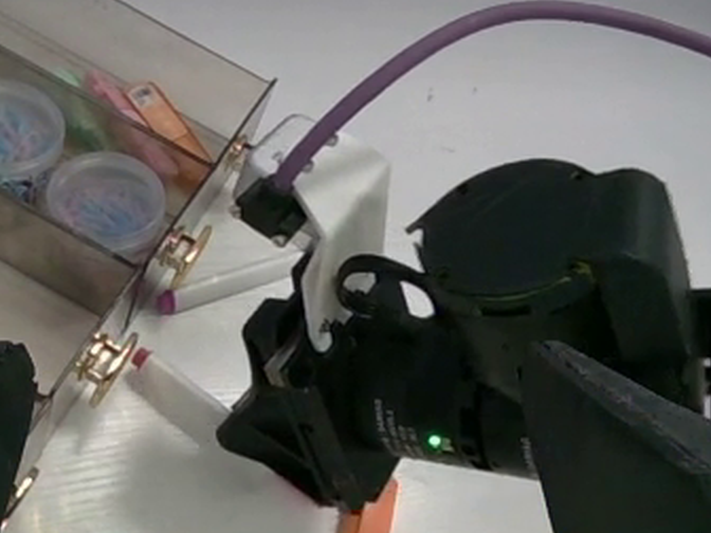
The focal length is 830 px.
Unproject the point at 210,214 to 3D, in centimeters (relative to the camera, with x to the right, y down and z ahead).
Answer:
(-8.8, -3.1, 49.9)

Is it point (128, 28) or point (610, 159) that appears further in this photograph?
point (610, 159)

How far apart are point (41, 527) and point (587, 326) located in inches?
10.57

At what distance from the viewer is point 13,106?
0.427 metres

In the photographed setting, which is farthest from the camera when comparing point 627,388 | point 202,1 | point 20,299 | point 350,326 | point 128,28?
point 202,1

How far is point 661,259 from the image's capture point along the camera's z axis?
0.747 ft

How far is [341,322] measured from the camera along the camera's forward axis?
317 millimetres

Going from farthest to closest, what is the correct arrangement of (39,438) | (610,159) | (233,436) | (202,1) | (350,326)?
(610,159) → (202,1) → (233,436) → (39,438) → (350,326)

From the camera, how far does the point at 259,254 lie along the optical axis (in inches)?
19.47

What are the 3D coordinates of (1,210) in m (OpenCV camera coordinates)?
(-0.175, -0.027, 0.397)

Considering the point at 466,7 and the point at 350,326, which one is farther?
the point at 466,7

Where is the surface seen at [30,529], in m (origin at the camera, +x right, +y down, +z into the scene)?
(-0.149, 0.121, 0.368)

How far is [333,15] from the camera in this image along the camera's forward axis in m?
0.638

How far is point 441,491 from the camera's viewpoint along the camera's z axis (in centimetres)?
45.5

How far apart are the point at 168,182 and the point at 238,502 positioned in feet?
0.562

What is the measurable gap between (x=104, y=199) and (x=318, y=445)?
0.175 meters

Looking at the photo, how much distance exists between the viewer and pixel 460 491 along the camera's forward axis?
0.460 metres

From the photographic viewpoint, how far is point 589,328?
0.238 meters

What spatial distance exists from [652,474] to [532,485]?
400 mm

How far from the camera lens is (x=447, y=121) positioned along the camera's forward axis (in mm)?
620

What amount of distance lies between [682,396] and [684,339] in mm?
19

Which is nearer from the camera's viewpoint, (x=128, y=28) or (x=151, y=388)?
(x=151, y=388)

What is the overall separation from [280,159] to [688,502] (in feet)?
0.731
